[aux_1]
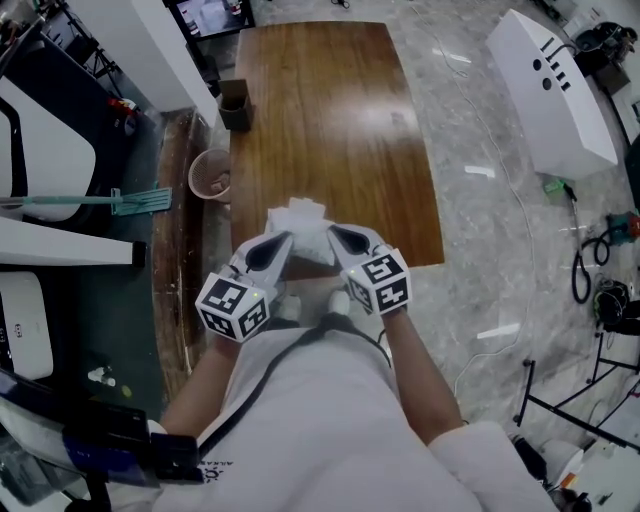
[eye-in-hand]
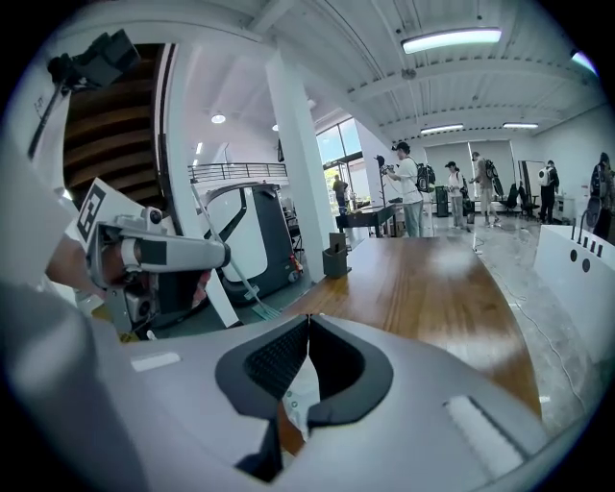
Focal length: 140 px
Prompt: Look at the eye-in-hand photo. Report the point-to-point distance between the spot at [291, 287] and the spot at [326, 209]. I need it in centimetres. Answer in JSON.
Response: {"result_cm": 79}

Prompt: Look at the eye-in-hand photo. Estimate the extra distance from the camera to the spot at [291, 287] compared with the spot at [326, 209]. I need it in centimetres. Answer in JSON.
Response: {"result_cm": 20}

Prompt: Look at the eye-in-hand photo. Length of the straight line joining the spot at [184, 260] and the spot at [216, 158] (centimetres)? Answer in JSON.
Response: {"result_cm": 715}

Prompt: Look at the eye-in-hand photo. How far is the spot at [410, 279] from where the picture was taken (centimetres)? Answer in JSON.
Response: {"result_cm": 41}

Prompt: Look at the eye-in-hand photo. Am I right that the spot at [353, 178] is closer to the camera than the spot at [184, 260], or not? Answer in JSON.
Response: {"result": false}

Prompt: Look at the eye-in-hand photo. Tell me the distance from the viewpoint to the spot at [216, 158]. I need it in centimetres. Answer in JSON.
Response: {"result_cm": 497}

